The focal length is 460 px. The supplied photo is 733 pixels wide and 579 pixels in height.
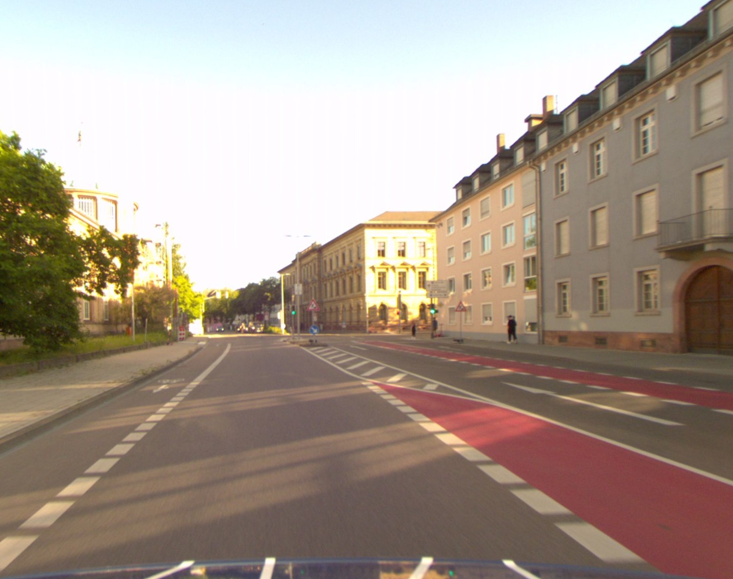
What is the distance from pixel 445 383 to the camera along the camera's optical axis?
12032mm

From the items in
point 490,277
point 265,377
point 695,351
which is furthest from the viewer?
point 490,277

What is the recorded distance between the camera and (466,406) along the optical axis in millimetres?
8716

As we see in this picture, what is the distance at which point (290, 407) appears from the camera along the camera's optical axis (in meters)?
8.77

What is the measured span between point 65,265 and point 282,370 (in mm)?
7455

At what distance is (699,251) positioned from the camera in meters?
20.9

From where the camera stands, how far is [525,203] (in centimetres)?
3310

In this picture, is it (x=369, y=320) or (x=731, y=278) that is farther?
(x=369, y=320)

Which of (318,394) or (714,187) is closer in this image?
(318,394)

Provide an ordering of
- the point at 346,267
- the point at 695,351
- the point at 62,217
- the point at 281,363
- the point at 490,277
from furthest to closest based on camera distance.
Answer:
the point at 346,267 > the point at 490,277 > the point at 695,351 > the point at 281,363 > the point at 62,217

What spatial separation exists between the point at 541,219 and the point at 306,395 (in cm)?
2484

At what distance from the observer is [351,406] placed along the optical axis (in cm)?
877

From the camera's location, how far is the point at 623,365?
753 inches

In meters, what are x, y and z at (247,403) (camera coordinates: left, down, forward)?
(2.50, 2.36, 9.12)

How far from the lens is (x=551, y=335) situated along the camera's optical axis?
2998cm

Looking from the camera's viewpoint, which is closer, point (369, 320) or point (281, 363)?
point (281, 363)

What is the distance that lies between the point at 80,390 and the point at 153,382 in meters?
3.22

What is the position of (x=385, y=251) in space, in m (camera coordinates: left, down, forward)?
(-1.91, -5.55, 72.79)

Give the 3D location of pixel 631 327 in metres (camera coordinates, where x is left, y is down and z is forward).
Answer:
(-11.55, 1.90, 24.09)

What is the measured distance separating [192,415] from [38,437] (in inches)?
107

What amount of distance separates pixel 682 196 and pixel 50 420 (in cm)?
2360

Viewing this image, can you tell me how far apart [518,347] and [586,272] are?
16.6 feet

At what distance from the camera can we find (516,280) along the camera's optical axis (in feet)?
111
